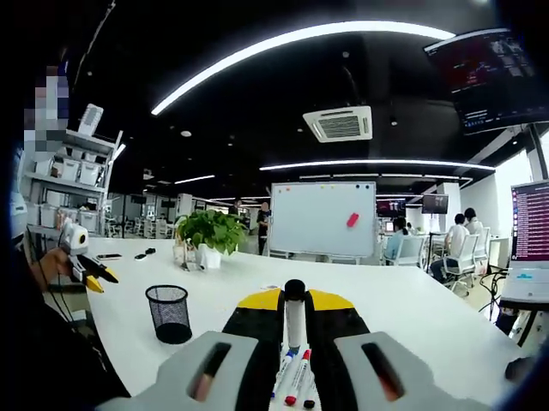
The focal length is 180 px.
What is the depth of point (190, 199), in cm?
517.1
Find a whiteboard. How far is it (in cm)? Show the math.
Location: (311, 211)
Edges: (321, 183), (321, 253)
Size in the image = 253 - 183 = 70 px
Physical size ≈ 58.2 cm
Depth = focal length × physical size / size in the image = 180 × 58.2 / 70 = 149.7 cm
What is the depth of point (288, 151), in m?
3.883
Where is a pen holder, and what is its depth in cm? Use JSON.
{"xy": [172, 306], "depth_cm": 22.9}
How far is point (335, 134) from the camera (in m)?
2.690
